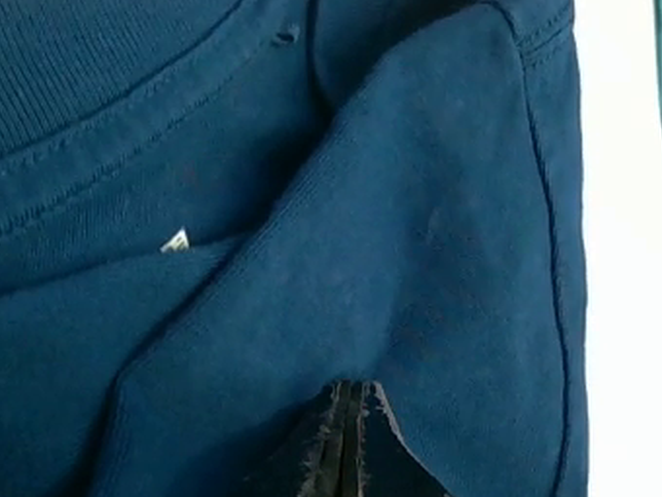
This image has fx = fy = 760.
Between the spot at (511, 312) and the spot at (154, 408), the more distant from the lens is the spot at (511, 312).
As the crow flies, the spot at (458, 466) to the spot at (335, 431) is 7 centimetres.
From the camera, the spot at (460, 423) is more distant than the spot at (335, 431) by 6 centimetres.
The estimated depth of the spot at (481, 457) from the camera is 17 centimetres.
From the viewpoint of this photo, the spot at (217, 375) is 12 centimetres away.
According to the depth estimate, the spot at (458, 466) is 17 centimetres from the camera.
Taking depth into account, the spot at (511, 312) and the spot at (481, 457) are 3 centimetres apart.
